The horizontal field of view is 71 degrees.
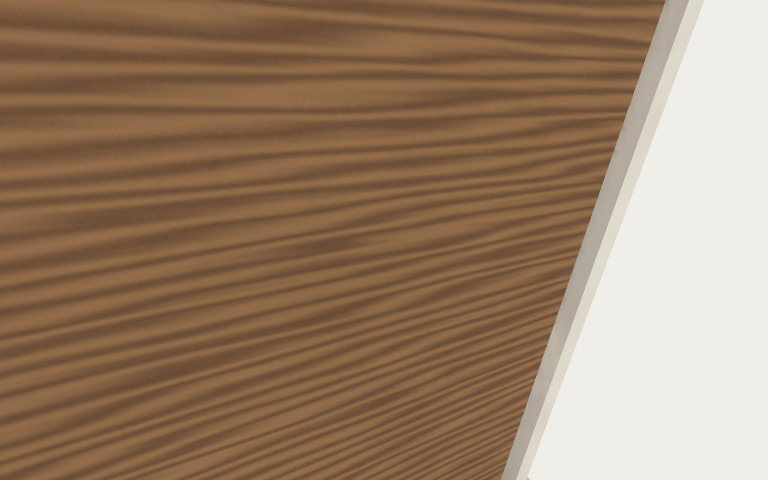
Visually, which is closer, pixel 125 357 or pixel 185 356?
pixel 125 357

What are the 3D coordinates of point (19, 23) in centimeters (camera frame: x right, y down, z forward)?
(-45.8, -27.2, 68.3)

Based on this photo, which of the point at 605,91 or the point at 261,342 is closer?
the point at 261,342

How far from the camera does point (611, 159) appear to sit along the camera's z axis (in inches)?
62.19

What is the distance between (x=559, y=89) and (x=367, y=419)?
959mm

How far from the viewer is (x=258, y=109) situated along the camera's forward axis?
35.52 inches

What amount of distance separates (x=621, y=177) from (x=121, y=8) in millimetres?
1331

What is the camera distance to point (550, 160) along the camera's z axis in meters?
1.38

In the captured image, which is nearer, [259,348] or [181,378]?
[181,378]

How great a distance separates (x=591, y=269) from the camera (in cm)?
167.8

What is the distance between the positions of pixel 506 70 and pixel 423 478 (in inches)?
49.86

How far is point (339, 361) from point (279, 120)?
60.6cm

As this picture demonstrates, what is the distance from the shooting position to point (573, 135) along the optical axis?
4.553ft

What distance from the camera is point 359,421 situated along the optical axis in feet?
4.67

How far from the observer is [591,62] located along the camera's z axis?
130.3 cm

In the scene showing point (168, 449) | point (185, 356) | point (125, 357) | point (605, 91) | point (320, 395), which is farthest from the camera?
point (605, 91)

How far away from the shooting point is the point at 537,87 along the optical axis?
124.0cm

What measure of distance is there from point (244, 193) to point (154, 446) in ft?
1.83

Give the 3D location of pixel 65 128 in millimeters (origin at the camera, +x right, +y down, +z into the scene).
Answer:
(-446, -156, 761)

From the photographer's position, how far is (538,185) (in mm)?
1399

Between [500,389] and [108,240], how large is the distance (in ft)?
4.26

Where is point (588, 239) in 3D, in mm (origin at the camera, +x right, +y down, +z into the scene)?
(629, -2, 1675)

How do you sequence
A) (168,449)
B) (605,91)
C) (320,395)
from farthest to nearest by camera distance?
(605,91) → (320,395) → (168,449)
